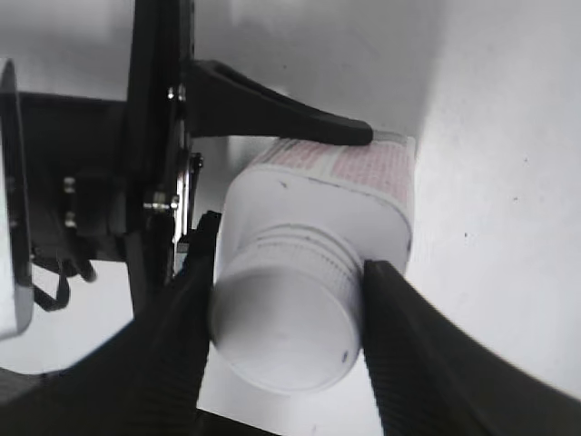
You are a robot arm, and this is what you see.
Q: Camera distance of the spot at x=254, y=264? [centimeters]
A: 9.9
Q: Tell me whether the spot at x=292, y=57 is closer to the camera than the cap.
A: no
